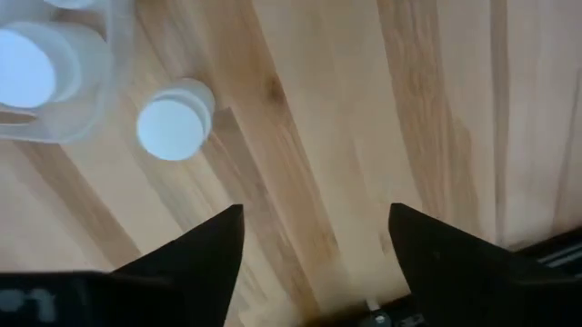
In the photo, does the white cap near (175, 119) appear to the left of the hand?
Yep.

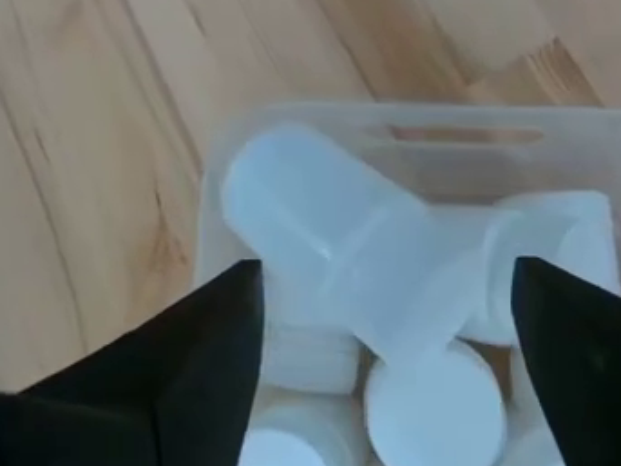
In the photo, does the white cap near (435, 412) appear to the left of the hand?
Nope.

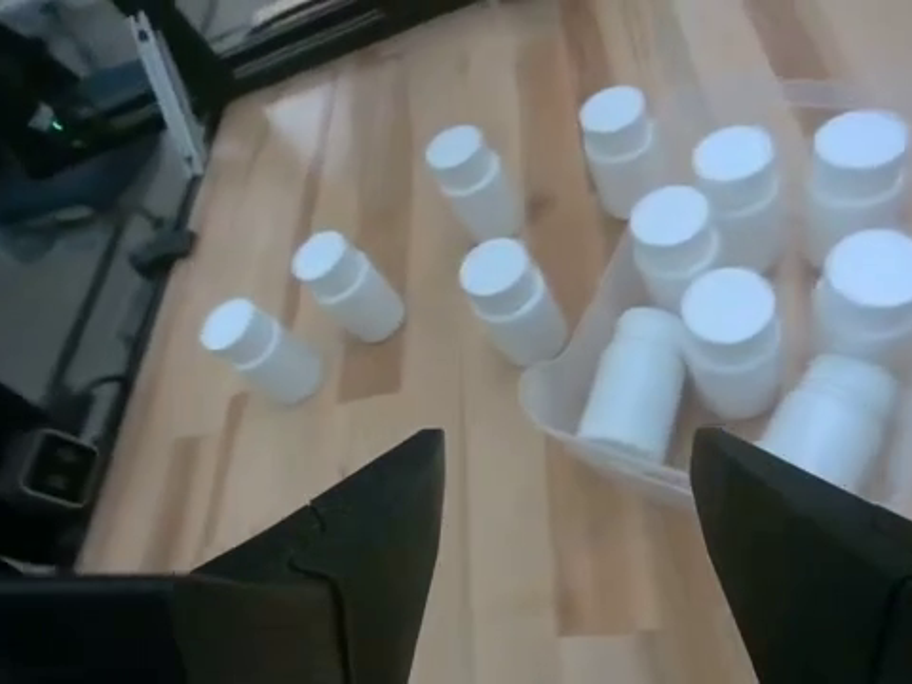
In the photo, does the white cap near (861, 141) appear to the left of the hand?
Nope.

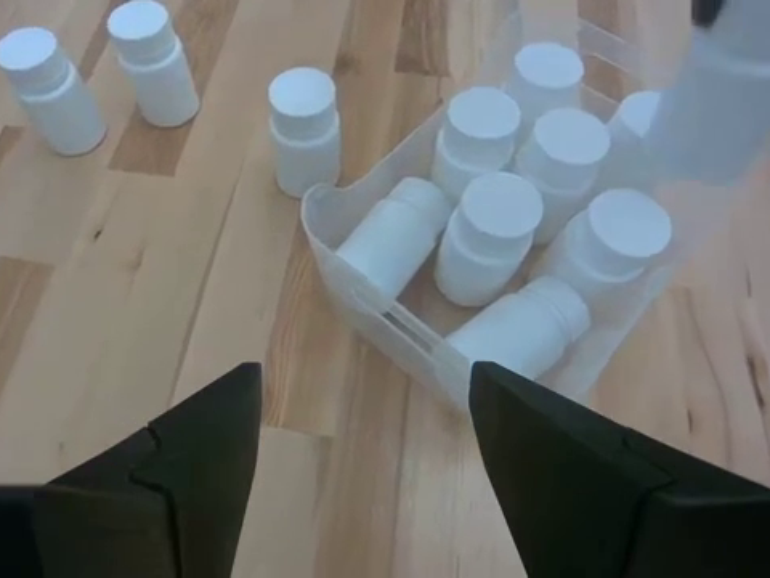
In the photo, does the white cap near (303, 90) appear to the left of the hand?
Yep.

